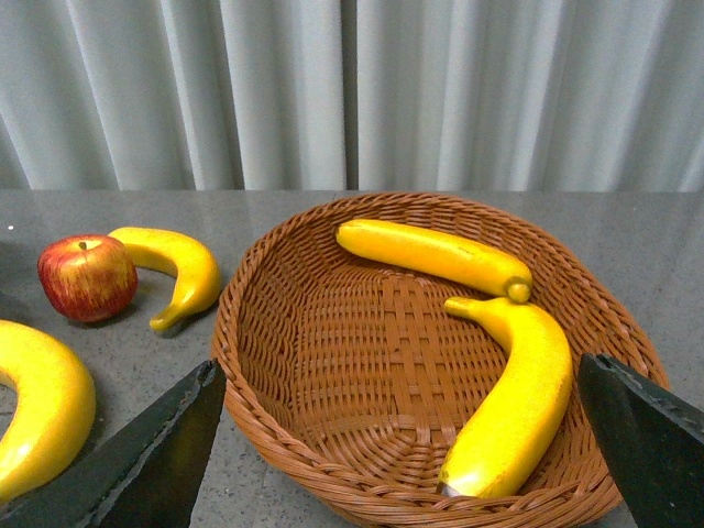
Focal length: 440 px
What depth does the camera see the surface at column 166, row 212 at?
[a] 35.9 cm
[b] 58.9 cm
b

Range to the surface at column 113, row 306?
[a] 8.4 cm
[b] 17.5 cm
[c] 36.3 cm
c

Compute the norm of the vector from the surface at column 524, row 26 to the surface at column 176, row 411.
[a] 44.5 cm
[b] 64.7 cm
b

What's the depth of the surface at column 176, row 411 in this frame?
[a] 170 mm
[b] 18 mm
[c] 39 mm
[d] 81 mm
d

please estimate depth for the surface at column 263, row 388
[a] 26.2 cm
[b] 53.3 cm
a

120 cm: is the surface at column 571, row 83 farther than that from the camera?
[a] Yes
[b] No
b

